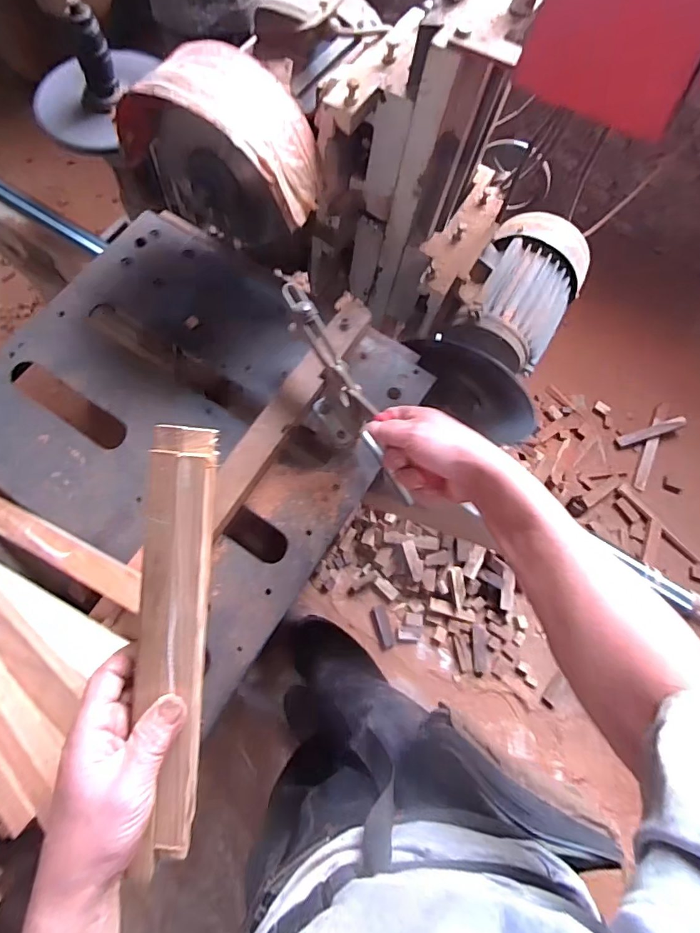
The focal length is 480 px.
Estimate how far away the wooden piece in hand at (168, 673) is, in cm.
34.5
